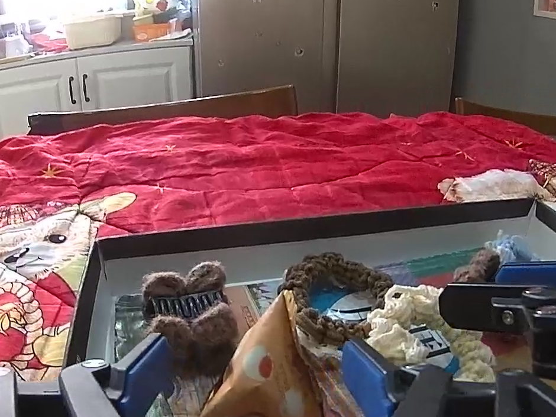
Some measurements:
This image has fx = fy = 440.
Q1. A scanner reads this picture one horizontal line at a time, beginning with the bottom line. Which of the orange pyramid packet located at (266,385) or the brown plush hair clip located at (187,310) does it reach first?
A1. the orange pyramid packet

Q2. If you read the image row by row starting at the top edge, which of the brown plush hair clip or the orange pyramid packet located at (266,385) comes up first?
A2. the brown plush hair clip

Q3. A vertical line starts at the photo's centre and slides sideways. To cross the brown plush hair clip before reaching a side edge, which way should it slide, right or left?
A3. left

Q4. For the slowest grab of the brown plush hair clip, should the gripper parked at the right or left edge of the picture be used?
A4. right

